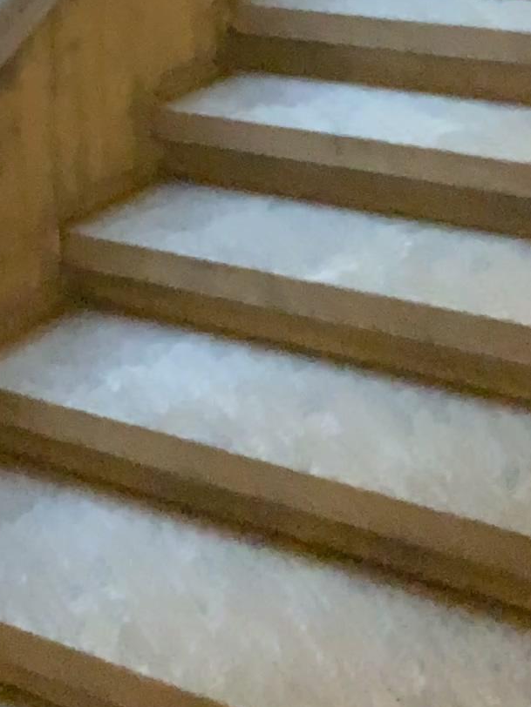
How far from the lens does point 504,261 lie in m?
2.35

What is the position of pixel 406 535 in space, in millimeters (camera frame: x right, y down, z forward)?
(196, 250, 2023)

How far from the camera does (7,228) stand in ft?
7.85

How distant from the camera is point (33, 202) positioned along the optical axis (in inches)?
96.2

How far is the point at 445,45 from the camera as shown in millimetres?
2806

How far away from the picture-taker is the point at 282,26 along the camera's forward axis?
2.95 metres

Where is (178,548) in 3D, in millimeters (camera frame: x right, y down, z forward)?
(-131, 288, 2155)

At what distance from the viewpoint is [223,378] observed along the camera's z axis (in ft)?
7.62

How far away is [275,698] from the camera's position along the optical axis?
73.2 inches

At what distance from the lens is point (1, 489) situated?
2.29 m

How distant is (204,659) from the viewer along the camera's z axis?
1923 millimetres

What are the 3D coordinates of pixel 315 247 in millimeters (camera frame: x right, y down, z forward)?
(86, -182, 2434)
